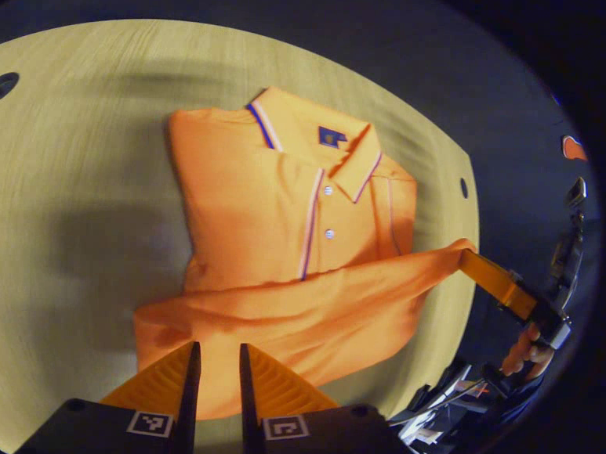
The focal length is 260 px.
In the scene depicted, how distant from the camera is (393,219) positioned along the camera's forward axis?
0.309 meters

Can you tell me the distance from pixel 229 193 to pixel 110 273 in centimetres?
11.8

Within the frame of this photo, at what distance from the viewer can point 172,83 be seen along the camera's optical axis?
0.174 metres

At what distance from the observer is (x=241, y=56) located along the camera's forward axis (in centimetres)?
21.8

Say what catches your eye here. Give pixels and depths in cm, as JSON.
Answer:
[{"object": "orange shirt", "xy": [288, 218], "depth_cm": 22.1}]

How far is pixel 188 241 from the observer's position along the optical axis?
0.178 meters

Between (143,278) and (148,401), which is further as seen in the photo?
(143,278)

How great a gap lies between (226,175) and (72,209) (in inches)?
5.01

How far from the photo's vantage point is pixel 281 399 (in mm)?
79

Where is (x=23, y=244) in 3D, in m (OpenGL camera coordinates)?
(-0.205, -0.010, -0.099)

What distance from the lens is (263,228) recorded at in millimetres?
206

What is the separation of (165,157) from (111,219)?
0.071 meters

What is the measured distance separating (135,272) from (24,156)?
0.154 metres

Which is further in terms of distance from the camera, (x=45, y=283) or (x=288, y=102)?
(x=288, y=102)

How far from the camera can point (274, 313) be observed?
0.673 feet

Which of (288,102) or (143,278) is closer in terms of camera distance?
(143,278)

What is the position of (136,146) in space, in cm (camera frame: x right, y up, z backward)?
(-12.5, 7.7, -15.6)

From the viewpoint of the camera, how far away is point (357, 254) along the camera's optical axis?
0.276 meters
